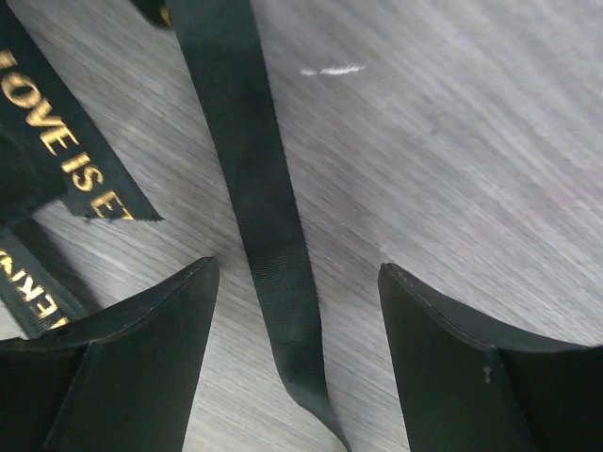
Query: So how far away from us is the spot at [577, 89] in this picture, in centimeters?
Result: 14.6 cm
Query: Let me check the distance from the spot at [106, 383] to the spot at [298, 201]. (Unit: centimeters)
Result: 9.7 cm
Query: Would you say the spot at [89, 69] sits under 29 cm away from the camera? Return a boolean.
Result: true
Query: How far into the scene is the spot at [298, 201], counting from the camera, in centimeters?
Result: 14.9 cm
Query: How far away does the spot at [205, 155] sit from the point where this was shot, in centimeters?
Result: 14.2 cm
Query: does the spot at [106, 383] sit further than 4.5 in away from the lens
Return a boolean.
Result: false
